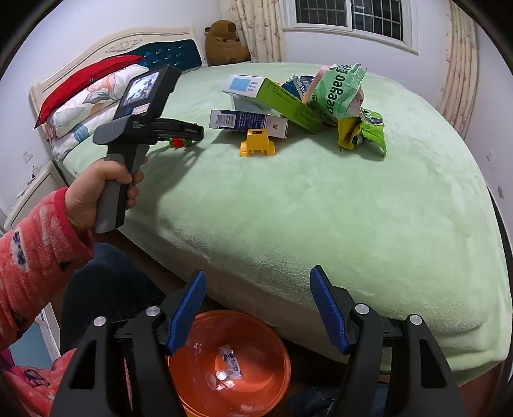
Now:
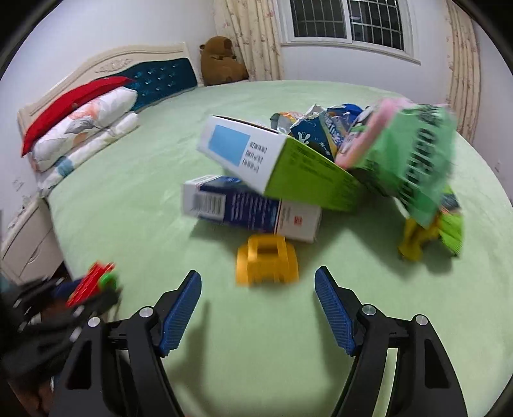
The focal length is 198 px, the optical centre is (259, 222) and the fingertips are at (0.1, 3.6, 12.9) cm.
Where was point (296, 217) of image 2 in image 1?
[274, 124]
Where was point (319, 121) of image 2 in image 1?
[293, 83]
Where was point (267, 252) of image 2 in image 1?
[257, 132]
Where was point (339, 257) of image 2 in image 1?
[300, 145]
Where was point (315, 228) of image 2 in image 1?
[285, 130]
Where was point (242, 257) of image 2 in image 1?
[243, 143]
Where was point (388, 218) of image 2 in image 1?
[336, 135]
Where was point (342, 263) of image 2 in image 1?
[301, 147]
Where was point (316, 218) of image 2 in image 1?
[285, 125]
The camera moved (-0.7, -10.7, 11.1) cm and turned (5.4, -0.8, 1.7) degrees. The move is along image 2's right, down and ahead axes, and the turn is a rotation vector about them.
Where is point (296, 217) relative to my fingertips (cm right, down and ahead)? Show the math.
Match in image 1: (274, 124)
Lens distortion: too large to triangulate
Depth ≈ 14.6 cm
Right of the camera = (x - centre x) × depth / focal length = (296 - 259) × 14.6 / 198 = 2.7 cm
Down from the camera = (y - centre y) × depth / focal length = (217 - 222) × 14.6 / 198 = -0.4 cm
From the fingertips = (right, down, depth) - fingertips = (2.7, -0.4, 14.6) - (0.1, 3.6, 12.9) = (2.6, -4.0, 1.7) cm
Between the fingers? no
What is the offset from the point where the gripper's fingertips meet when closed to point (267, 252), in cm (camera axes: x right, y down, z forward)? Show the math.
Match in image 1: (257, 132)
Lens distortion: too large to triangulate
Depth ≈ 13.1 cm
Right of the camera = (x - centre x) × depth / focal length = (267 - 259) × 13.1 / 198 = 0.5 cm
Down from the camera = (y - centre y) × depth / focal length = (252 - 222) × 13.1 / 198 = 2.0 cm
From the fingertips = (right, down, depth) - fingertips = (0.5, 2.0, 13.1) - (0.1, 3.6, 12.9) = (0.4, -1.6, 0.2) cm
Between the fingers? maybe
